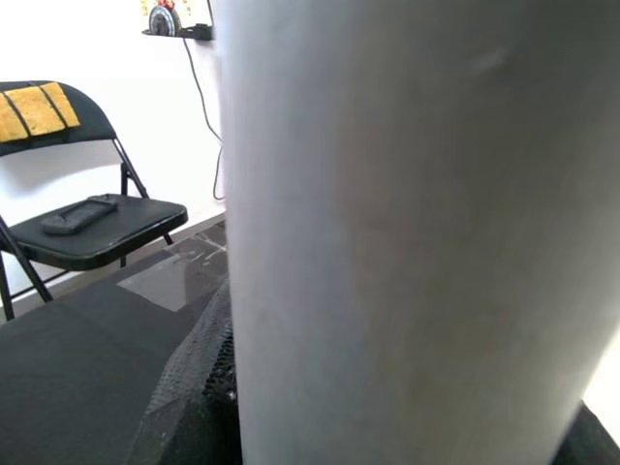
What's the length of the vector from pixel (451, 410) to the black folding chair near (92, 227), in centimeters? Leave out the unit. 109.2
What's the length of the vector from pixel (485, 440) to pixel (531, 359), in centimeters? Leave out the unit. 1.6
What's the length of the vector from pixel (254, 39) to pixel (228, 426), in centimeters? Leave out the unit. 5.7
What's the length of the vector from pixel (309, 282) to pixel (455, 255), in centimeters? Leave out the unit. 1.8
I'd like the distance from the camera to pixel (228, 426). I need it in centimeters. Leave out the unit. 6.3
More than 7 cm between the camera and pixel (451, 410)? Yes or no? no
